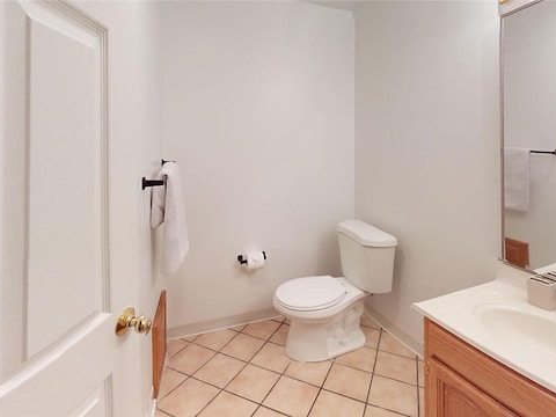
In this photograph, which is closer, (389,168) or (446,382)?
(446,382)

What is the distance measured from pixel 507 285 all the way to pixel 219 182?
5.66 ft

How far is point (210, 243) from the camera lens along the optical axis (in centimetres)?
219

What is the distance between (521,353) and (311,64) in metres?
2.15

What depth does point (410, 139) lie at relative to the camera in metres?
1.88

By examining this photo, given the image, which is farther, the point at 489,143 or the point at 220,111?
the point at 220,111

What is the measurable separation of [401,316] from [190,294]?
1.44m

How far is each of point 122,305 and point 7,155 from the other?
40 cm

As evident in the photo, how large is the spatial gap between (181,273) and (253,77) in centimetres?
147

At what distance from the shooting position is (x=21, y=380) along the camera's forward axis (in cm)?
46

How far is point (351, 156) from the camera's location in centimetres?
246

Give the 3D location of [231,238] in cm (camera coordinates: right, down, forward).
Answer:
(-33, 21, 223)

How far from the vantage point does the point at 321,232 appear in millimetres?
2449

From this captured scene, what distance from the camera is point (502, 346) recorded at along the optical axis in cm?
85

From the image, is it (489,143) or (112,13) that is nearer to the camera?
(112,13)

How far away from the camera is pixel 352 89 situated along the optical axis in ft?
7.96

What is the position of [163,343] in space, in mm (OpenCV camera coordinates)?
(-666, 791, 1835)

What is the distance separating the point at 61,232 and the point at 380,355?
1.89 meters

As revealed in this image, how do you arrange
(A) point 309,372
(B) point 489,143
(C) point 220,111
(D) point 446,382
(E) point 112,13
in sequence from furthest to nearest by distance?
(C) point 220,111 → (A) point 309,372 → (B) point 489,143 → (D) point 446,382 → (E) point 112,13

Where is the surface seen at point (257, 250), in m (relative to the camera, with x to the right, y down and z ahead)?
(-0.15, 0.31, 2.29)

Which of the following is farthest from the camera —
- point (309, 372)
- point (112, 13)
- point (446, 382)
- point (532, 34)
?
point (309, 372)

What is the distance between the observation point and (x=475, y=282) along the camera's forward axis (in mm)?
1498

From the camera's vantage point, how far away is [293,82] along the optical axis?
7.49 feet
